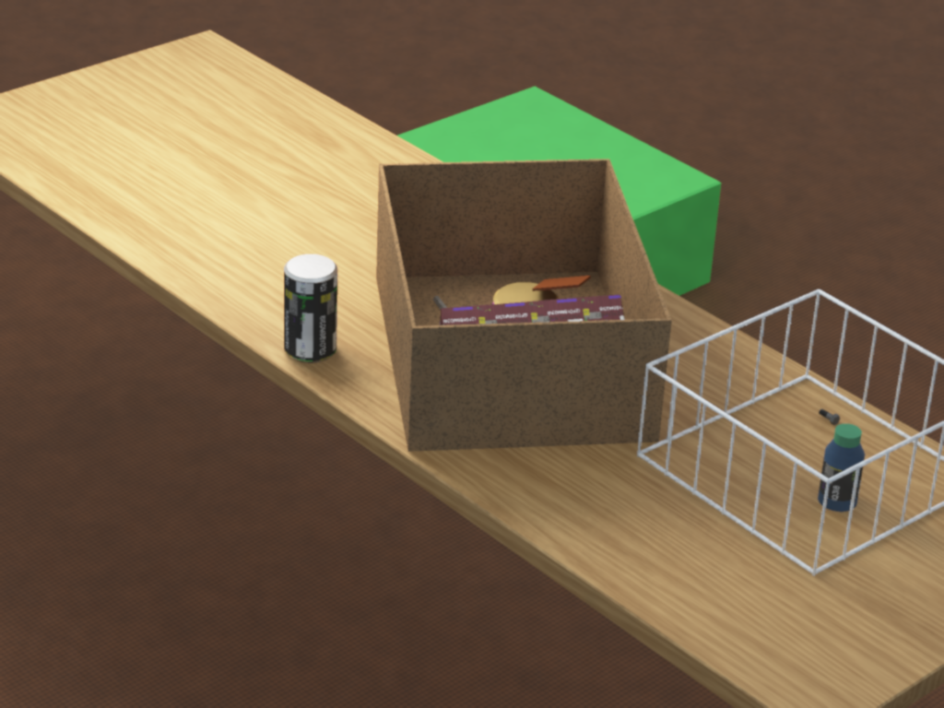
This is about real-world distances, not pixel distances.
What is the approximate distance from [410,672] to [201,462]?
2.196 ft

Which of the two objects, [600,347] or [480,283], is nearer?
[600,347]

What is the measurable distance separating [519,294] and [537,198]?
5.51 inches

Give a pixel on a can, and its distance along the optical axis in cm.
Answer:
(311, 308), 279.5 cm

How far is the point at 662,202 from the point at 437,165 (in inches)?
61.61

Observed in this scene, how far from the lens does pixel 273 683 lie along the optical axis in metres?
3.559

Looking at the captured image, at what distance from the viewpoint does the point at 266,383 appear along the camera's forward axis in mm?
4273

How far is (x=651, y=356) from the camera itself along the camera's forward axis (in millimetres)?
2661

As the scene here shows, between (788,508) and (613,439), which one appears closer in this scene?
(788,508)

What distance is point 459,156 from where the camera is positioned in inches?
180.10

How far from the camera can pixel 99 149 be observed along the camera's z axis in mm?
3296

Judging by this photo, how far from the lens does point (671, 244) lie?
14.798 feet

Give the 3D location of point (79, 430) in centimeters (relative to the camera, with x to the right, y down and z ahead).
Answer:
(-70.4, 13.7, 411.9)

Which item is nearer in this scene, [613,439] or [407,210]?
[613,439]

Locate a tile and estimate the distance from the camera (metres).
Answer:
(561,283), 2.921 metres

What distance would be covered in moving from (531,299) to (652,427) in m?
0.293

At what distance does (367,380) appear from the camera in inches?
110.82

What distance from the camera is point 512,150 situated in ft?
15.107

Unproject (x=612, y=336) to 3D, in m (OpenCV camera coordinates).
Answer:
(0.162, -0.020, 2.640)
